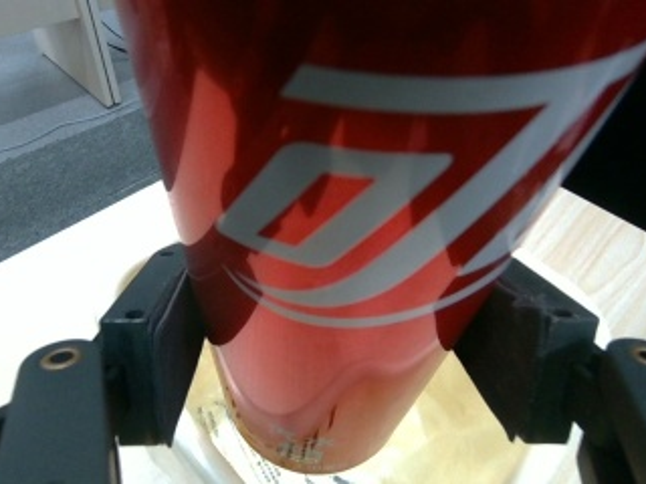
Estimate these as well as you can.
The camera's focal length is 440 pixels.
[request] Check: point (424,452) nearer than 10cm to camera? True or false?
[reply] false
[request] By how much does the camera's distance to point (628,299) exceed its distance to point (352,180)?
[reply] 34.3cm.
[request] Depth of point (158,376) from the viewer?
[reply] Roughly 7.0cm.
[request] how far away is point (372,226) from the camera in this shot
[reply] Its depth is about 4.9cm.
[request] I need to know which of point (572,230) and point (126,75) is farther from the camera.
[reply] Point (126,75) is further.
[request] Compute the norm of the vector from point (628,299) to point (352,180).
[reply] roughly 43.2cm
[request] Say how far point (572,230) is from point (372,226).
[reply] I'd say 45.1cm.
